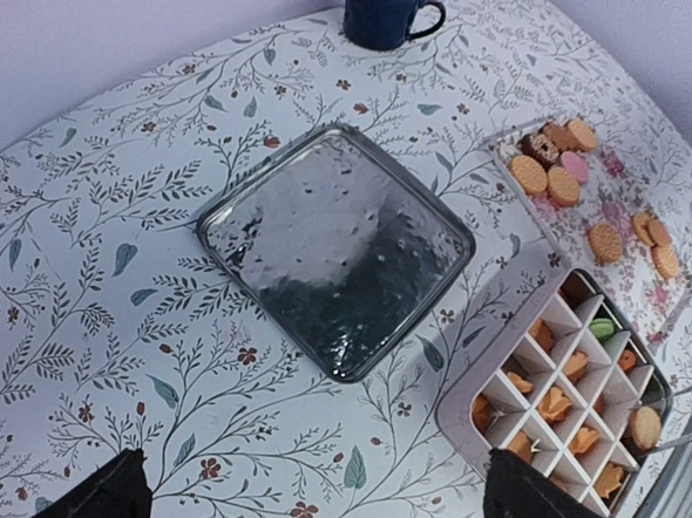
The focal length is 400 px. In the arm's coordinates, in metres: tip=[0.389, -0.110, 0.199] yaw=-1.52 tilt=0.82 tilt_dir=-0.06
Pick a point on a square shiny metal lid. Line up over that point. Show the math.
Square shiny metal lid: at (344, 246)
Spot straight below the gripper: (286, 441)
Gap right in the picture: about 0.045 m
Gap up in the picture: about 0.157 m
Picture right, in the arm's axes = (cos(yaw), sin(yaw)) = (cos(-1.52), sin(-1.52)) = (0.051, -0.999)
Picture up, in the arm's axes = (-sin(yaw), cos(yaw)) = (0.999, 0.051)
Move = gap right * picture right + gap up * picture up = 0.045 * (0.051, -0.999) + 0.157 * (0.999, 0.051) = (0.159, -0.037) m
Goal = tip + move = (0.389, -0.110) + (0.159, -0.037) = (0.548, -0.147) m
Length of the move = sqrt(0.159^2 + (-0.037)^2) = 0.163 m
Already lined up (within 0.02 m)? 0.163 >= 0.02, so no
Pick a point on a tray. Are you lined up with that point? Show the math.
Tray: at (565, 319)
Spot straight below the gripper: (286, 441)
Gap right in the picture: about 0.227 m
Gap up in the picture: about 0.085 m
Picture right, in the arm's axes = (cos(yaw), sin(yaw)) = (cos(-1.52), sin(-1.52)) = (0.051, -0.999)
Picture up, in the arm's axes = (-sin(yaw), cos(yaw)) = (0.999, 0.051)
Move = gap right * picture right + gap up * picture up = 0.227 * (0.051, -0.999) + 0.085 * (0.999, 0.051) = (0.096, -0.222) m
Goal = tip + move = (0.389, -0.110) + (0.096, -0.222) = (0.485, -0.332) m
Length of the move = sqrt(0.096^2 + (-0.222)^2) = 0.242 m
Lined up (within 0.02 m)? 0.242 >= 0.02, so no
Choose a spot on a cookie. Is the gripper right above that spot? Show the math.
Cookie: at (528, 172)
Spot straight below the gripper: (286, 441)
Gap right in the picture: about 0.247 m
Gap up in the picture: about 0.252 m
Picture right, in the arm's axes = (cos(yaw), sin(yaw)) = (cos(-1.52), sin(-1.52)) = (0.051, -0.999)
Picture up, in the arm's axes = (-sin(yaw), cos(yaw)) = (0.999, 0.051)
Move = gap right * picture right + gap up * picture up = 0.247 * (0.051, -0.999) + 0.252 * (0.999, 0.051) = (0.264, -0.234) m
Goal = tip + move = (0.389, -0.110) + (0.264, -0.234) = (0.653, -0.344) m
Length of the move = sqrt(0.264^2 + (-0.234)^2) = 0.353 m
Lined up (within 0.02 m)? 0.353 >= 0.02, so no
